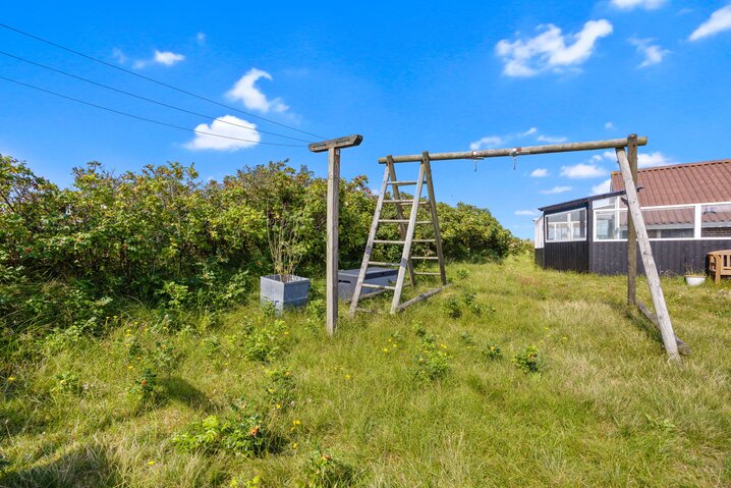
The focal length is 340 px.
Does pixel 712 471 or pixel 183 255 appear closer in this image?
pixel 712 471

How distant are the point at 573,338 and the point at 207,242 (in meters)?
5.43

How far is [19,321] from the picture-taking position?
337cm

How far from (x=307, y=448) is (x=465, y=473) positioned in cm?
94

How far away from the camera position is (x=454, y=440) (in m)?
2.15

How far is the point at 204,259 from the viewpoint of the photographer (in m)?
5.59

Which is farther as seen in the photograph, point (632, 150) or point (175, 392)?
point (632, 150)

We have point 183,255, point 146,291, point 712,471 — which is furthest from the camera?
point 183,255

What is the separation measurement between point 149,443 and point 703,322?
688 cm

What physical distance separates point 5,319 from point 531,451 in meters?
4.71

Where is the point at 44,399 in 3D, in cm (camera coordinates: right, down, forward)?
(-250, 121, 265)

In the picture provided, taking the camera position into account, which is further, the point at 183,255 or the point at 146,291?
the point at 183,255

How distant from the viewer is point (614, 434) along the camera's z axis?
226 centimetres

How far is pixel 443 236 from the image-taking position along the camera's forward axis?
1095 centimetres

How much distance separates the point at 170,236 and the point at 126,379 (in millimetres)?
2403

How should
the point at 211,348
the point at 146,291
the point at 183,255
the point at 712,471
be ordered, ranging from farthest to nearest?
the point at 183,255 > the point at 146,291 > the point at 211,348 > the point at 712,471

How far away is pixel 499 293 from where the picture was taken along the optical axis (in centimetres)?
677

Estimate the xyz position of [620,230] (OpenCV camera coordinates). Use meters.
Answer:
(8.04, -0.42, 10.75)

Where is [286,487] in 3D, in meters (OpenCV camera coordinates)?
(-0.42, 1.31, 1.83)

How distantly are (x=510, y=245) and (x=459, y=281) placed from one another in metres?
11.0

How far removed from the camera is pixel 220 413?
8.29 feet

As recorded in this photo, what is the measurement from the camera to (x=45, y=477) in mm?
1867

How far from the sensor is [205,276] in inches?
193
